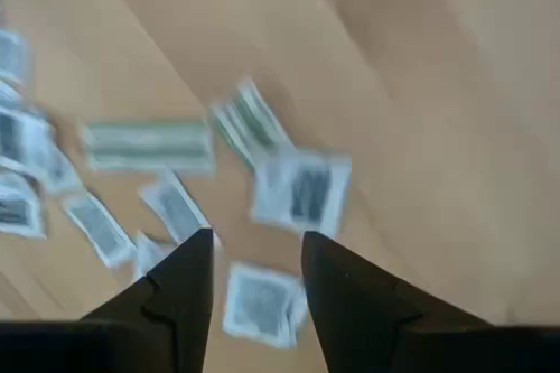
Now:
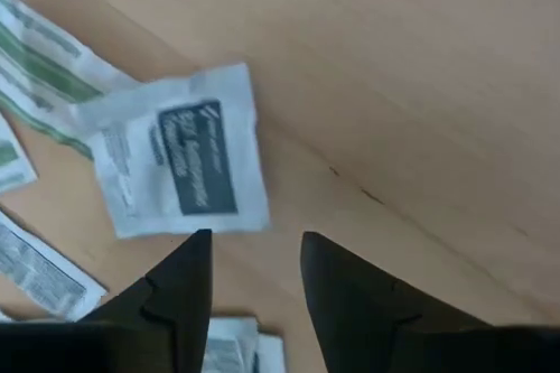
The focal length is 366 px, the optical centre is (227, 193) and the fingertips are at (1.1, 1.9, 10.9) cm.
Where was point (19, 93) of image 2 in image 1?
[236, 135]
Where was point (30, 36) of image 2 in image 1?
[257, 112]
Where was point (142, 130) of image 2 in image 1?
[289, 171]
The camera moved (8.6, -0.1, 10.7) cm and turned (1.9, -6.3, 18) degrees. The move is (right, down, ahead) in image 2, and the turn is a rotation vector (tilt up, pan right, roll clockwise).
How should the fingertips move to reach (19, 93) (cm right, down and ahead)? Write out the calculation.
Same point in image 1: (236, 135)
Lens distortion: small
With the camera's turn undone = (236, 135) rotated by (-1.9, 6.3, -18) degrees = (259, 141)
Disparity in x = 259 - 19 = 240 px
Pixels from centre = 259 - 227 = 32 px
Depth = (focal length * move right - pixels from centre * move ahead) / disparity = (366 * 8.6 - 32 * 10.7) / 240 = (3147.6 - 342.4) / 240 = 2805.2 / 240 = 11.7 cm
Right of the camera = (x - centre x) * depth / focal length = (19 - 227) * 11.7 / 366 = -6.6 cm
Down from the camera = (y - centre y) * depth / focal length = (93 - 193) * 11.7 / 366 = -3.2 cm
Offset = (right, down, depth) - fingertips = (-6.6, -3.2, 11.7) - (1.1, 1.9, 10.9) = (-7.7, -5.1, 0.8) cm
Would closing now pinch that exact spot? no
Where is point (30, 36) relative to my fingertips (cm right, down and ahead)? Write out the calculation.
Same point in image 1: (257, 112)
Lens distortion: small
With the camera's turn undone = (257, 112) rotated by (-1.9, 6.3, -18) degrees = (272, 112)
Disparity in x = 272 - 30 = 242 px
Pixels from centre = 272 - 227 = 45 px
Depth = (focal length * move right - pixels from centre * move ahead) / disparity = (366 * 8.6 - 45 * 10.7) / 242 = (3147.6 - 481.5) / 242 = 2666.1 / 242 = 11.0 cm
Right of the camera = (x - centre x) * depth / focal length = (30 - 227) * 11.0 / 366 = -5.9 cm
Down from the camera = (y - centre y) * depth / focal length = (36 - 193) * 11.0 / 366 = -4.7 cm
Offset = (right, down, depth) - fingertips = (-5.9, -4.7, 11.0) - (1.1, 1.9, 10.9) = (-7.0, -6.6, 0.1) cm
Would closing now pinch that exact spot? no
